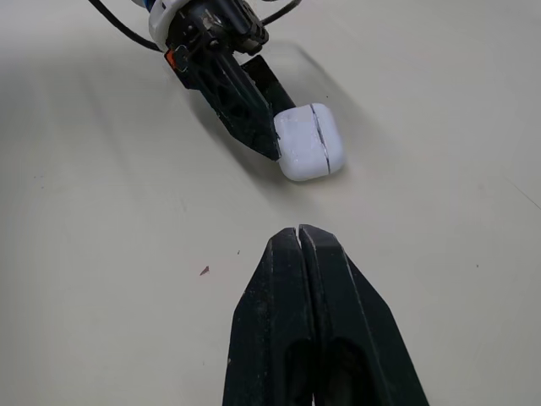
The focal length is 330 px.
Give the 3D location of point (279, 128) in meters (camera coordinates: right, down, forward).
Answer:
(0.005, -0.054, 0.231)

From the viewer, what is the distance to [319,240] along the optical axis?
8.0 cm

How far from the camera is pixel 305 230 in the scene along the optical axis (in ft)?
0.285

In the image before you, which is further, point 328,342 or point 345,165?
point 345,165

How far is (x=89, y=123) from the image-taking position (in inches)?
9.87

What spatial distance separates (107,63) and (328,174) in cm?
21.7

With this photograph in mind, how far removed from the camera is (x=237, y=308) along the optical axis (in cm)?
6.8

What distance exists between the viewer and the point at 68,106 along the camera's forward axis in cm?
25.9

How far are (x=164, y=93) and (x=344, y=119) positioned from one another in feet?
0.491

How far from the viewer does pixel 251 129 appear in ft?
0.666

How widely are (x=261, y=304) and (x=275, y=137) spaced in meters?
0.149

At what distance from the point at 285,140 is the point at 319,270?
0.167 meters

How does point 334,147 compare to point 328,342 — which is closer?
point 328,342

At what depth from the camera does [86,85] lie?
10.68 inches

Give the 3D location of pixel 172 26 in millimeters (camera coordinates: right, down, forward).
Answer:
(-63, -113, 207)

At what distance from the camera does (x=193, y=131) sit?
9.92 inches

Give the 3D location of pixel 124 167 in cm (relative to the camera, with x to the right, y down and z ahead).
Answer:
(-10.4, -2.7, 23.2)

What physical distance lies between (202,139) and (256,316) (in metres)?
0.204

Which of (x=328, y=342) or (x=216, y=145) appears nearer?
(x=328, y=342)

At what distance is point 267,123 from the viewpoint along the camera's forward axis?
0.197m

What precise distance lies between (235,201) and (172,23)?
0.394 feet
